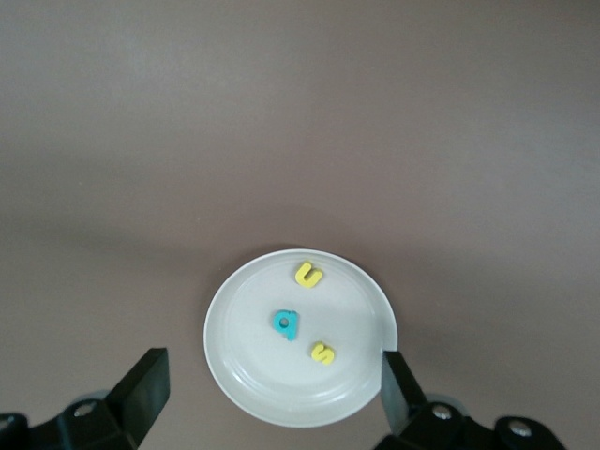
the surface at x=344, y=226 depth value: 374 mm
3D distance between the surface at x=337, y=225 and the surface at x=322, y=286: 66 mm
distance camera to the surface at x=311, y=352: 391 mm
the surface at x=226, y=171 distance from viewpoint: 367 mm
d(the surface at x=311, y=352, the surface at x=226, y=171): 212 mm
